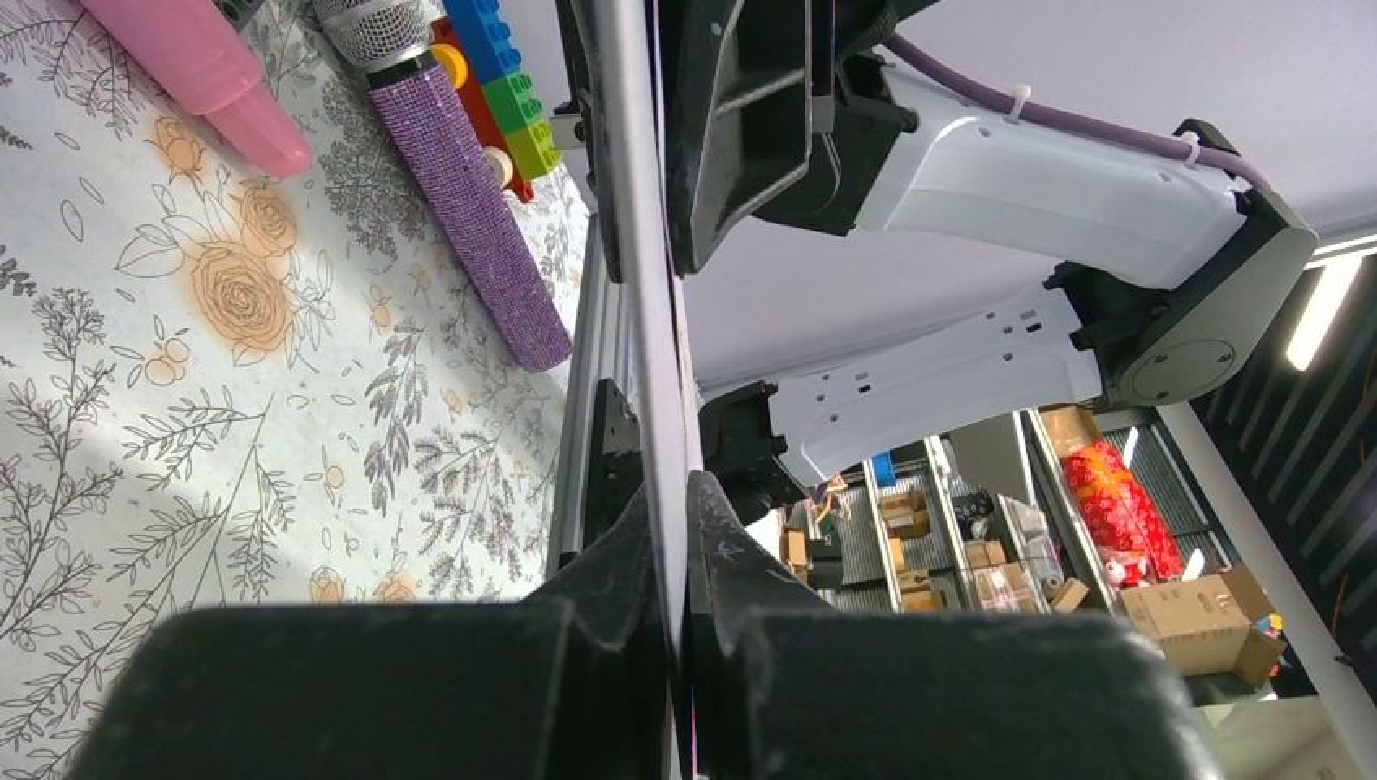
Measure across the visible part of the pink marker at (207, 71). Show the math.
Physical size ≈ 3.1 cm
Opposite edges: (176, 102), (239, 41)
Apparent size = sqrt((239 - 176)^2 + (102 - 41)^2) = 88 px
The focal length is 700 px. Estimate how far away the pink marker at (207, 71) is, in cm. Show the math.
Depth = focal length * physical size / apparent size = 700 * 3.1 / 88 = 24.7 cm
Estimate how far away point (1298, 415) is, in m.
3.494
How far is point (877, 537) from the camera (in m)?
4.142
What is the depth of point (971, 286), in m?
0.801
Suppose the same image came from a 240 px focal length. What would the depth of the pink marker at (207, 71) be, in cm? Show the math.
Depth = focal length * physical size / apparent size = 240 * 3.1 / 88 = 8.5 cm
